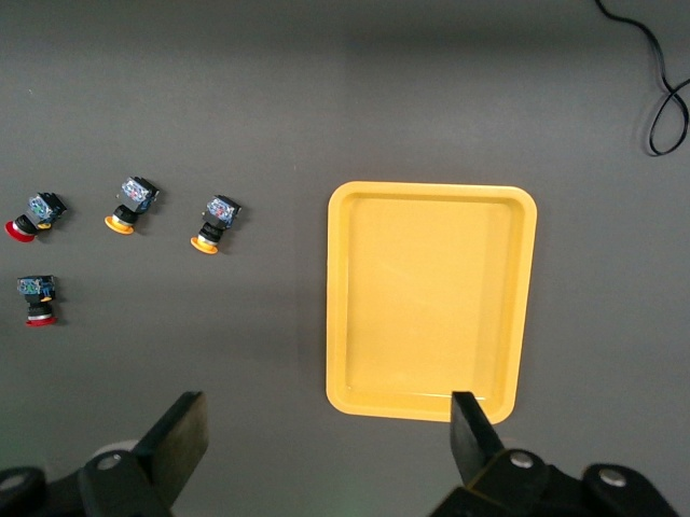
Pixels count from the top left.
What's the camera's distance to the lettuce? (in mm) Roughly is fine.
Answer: The camera can't see the lettuce from here.
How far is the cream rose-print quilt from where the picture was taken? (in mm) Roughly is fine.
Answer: This image doesn't seem to have a cream rose-print quilt in it.
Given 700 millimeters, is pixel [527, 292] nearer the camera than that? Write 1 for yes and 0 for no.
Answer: 1
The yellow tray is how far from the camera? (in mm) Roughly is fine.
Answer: approx. 586 millimeters
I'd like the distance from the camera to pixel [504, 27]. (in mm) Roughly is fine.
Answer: approx. 508 millimeters
